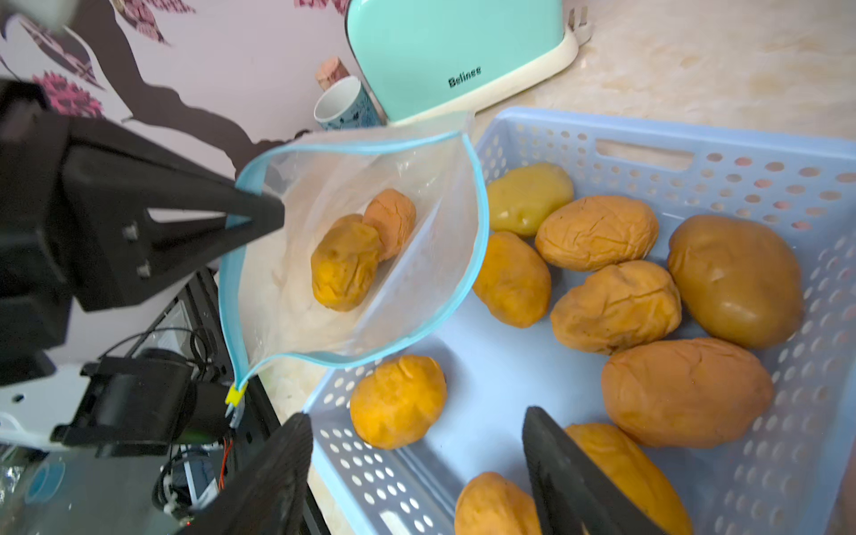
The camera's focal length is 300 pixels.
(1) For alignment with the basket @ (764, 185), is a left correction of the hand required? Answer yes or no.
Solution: No.
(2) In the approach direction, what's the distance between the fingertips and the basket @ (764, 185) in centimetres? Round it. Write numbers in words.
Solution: Fourteen centimetres.
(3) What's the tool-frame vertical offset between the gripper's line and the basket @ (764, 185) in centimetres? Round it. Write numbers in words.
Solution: Four centimetres up.
